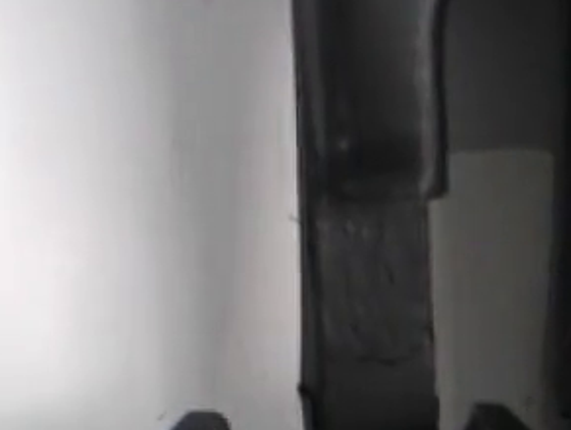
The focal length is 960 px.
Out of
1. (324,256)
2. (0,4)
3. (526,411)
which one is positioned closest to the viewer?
(324,256)

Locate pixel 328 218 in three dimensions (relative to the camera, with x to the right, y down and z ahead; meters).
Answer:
(0.005, 0.000, 0.101)

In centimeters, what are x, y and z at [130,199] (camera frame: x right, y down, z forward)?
(-2.2, -0.2, 13.8)

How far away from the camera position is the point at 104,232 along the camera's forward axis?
13.9 centimetres

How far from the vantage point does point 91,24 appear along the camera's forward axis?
0.436 ft

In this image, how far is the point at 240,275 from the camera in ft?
0.47

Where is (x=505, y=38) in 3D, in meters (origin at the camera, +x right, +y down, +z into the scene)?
(0.032, -0.025, 0.139)

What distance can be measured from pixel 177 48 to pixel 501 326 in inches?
2.54

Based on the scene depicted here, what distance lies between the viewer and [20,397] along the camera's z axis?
142mm

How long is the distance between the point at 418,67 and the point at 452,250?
2.06 inches

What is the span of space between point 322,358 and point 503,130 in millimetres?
54

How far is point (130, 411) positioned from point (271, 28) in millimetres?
60

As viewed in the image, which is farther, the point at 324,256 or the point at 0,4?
the point at 0,4

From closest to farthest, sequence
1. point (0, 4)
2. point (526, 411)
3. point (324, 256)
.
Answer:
1. point (324, 256)
2. point (0, 4)
3. point (526, 411)

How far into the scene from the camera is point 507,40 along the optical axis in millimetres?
139

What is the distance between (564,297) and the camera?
0.14 metres

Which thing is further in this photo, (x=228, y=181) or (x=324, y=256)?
(x=228, y=181)

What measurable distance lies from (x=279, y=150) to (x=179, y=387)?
0.04 metres

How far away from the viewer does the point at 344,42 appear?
9.6cm

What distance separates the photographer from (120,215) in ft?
0.45

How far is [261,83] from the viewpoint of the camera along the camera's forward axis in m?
0.14
